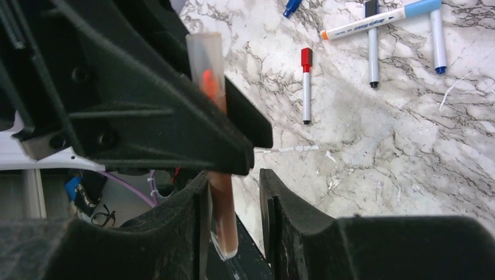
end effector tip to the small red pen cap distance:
10 inches
